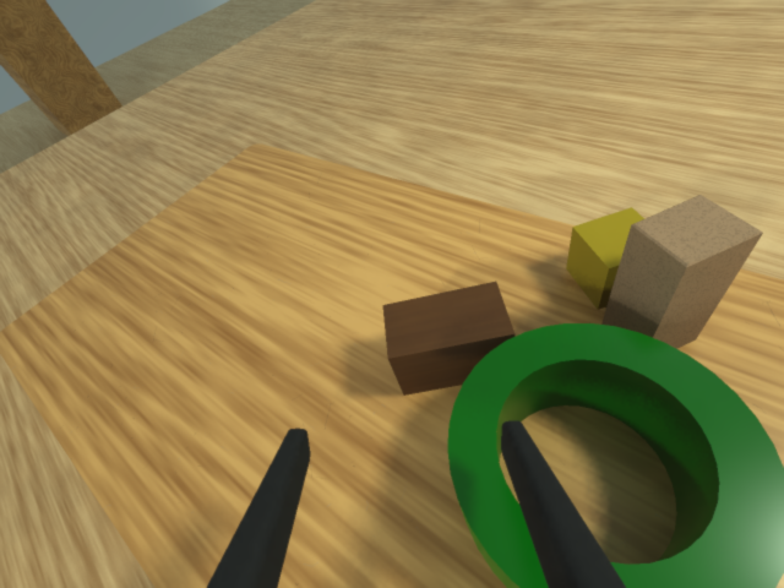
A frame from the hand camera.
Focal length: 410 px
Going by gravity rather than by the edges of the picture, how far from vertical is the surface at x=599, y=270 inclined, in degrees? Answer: 1
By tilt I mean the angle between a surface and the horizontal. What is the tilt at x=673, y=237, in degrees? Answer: 0
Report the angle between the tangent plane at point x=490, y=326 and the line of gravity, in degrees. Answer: 90
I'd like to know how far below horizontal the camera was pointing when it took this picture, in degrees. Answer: 48
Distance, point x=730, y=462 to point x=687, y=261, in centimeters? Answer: 7
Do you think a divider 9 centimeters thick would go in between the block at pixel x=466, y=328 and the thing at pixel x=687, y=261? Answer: no
